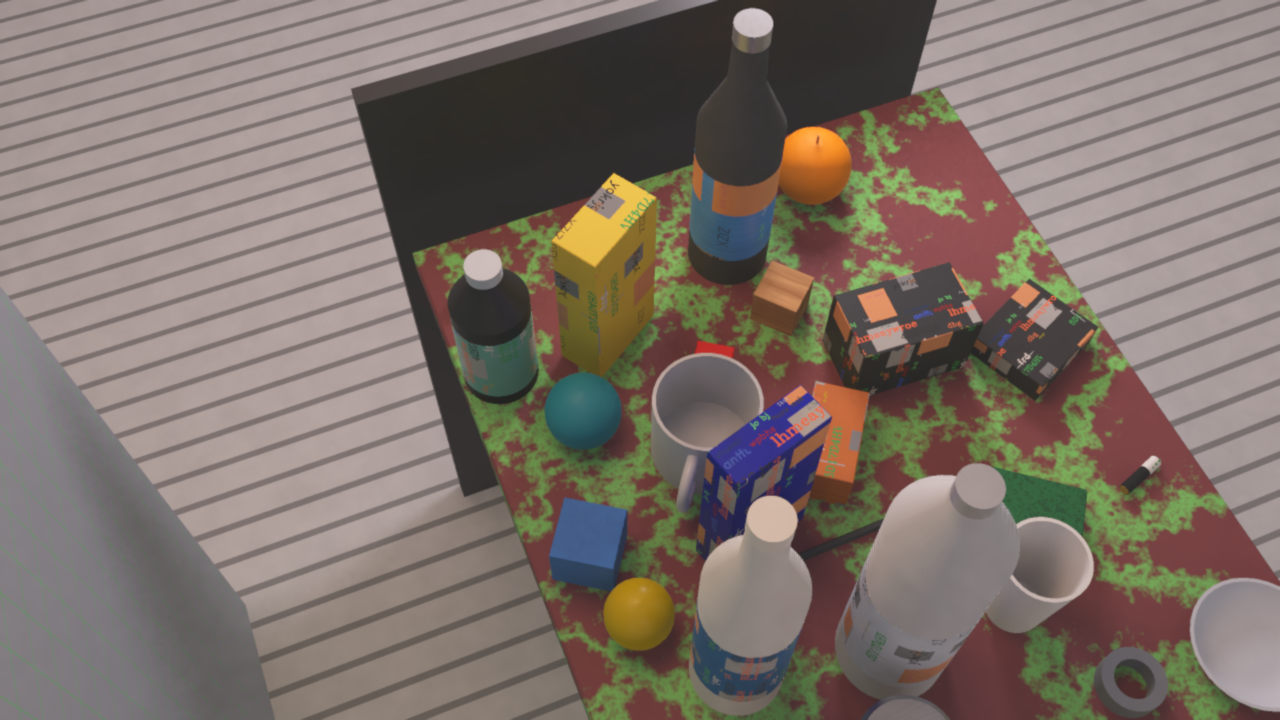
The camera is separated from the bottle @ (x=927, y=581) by 804 mm.
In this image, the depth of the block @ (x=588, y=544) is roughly 1016 mm.
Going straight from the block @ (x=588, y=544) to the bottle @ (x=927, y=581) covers 308 mm.
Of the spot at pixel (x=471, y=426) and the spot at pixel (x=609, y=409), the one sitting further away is the spot at pixel (x=471, y=426).
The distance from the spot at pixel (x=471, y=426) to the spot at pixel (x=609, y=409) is 618 mm.
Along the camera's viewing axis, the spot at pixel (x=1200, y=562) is 1067 mm out.
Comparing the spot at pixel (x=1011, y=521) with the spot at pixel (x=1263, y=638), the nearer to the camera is the spot at pixel (x=1011, y=521).
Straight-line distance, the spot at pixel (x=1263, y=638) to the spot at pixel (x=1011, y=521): 362 mm.
